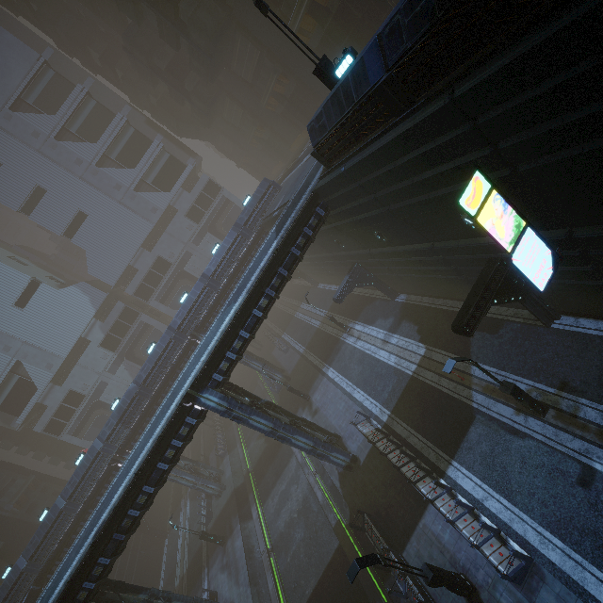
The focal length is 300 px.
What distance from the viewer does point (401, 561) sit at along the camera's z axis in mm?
13922

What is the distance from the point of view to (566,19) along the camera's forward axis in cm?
523

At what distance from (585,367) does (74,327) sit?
5974 cm

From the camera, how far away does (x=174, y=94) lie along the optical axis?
42188 millimetres

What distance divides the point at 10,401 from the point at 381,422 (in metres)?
57.8

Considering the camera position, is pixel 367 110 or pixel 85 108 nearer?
pixel 367 110

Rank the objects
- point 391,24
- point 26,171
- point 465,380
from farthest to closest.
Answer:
point 26,171, point 465,380, point 391,24

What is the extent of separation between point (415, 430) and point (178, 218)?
4868cm

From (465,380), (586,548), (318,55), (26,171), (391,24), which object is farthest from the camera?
(26,171)

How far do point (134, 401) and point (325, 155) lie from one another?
27.4m

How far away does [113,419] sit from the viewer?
2820cm

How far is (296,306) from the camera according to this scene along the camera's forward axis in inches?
1783

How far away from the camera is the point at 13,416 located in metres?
49.2

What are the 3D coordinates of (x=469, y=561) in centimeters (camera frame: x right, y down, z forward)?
(679, 1047, 1216)

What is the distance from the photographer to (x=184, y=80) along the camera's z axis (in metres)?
38.7

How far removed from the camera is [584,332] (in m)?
13.1

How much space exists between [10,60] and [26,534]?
66442 millimetres

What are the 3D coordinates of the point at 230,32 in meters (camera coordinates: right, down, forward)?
(-7.07, -26.75, 29.98)

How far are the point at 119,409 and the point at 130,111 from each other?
4804 cm

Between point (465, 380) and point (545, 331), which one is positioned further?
point (465, 380)

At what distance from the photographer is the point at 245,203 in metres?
31.2

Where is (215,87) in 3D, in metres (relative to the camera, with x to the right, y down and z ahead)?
(-11.21, -27.86, 39.19)
